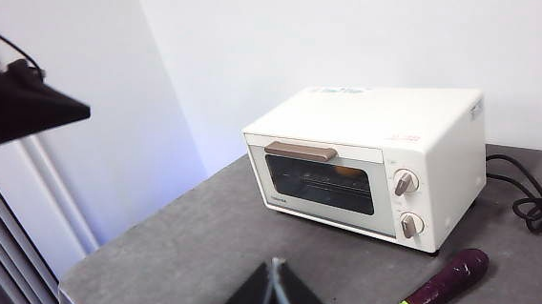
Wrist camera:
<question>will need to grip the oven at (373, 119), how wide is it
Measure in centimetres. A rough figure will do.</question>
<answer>27</answer>
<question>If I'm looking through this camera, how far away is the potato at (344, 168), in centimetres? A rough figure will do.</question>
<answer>68</answer>
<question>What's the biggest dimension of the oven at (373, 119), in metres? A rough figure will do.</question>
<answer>0.42</answer>
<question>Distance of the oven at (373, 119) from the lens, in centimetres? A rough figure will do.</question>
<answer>69</answer>
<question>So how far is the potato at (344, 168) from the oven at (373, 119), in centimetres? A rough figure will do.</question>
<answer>9</answer>
